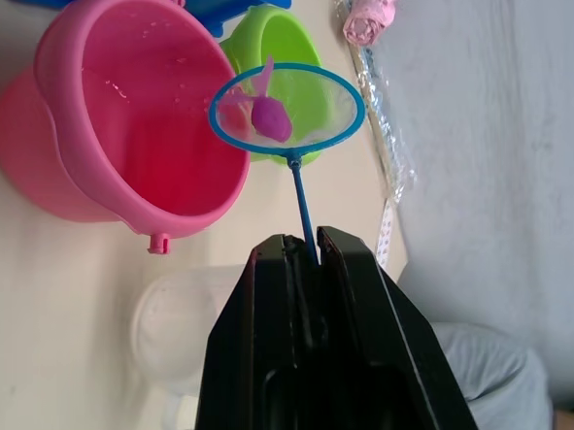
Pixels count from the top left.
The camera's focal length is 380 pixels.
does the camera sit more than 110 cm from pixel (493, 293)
Nope

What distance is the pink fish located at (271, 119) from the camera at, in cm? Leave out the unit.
18.2

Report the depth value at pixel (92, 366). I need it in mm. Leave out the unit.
237

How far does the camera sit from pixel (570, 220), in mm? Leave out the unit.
700

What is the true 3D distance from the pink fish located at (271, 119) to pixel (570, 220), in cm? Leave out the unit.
74.3

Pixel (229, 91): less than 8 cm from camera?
Nope

